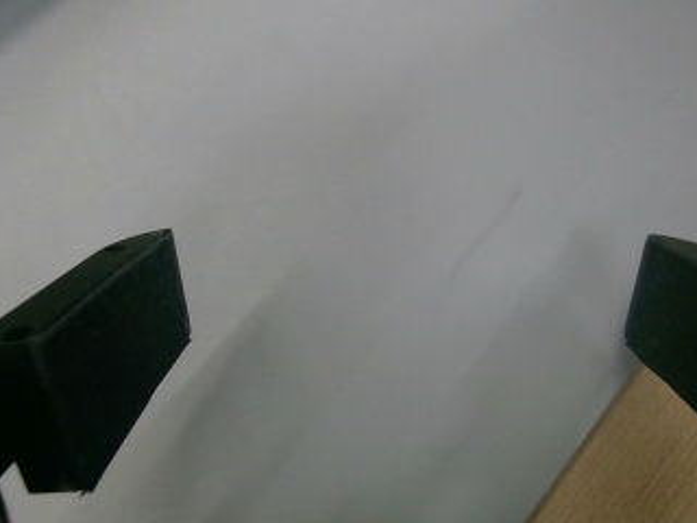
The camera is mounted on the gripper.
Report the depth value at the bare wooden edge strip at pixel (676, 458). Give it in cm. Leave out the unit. 9.6
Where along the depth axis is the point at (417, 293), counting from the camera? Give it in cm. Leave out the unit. 11.6
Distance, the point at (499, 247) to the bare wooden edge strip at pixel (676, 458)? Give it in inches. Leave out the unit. 2.3
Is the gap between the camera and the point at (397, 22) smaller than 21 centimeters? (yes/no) Yes
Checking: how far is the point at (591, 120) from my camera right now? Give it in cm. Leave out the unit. 12.5
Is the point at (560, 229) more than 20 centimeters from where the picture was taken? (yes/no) No
